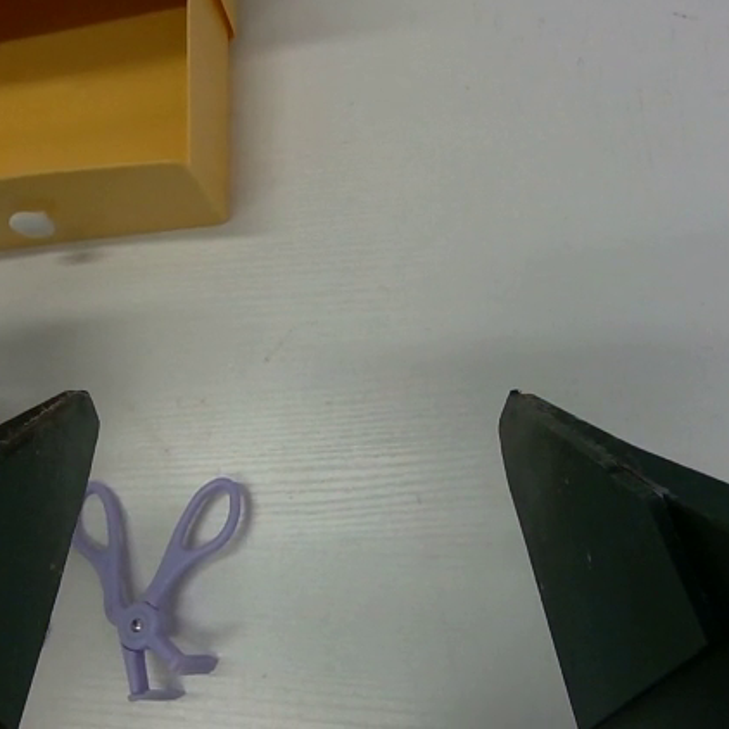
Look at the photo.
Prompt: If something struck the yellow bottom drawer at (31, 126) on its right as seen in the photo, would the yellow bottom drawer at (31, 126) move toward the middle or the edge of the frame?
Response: the edge

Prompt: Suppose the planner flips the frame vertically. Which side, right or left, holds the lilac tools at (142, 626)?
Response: left

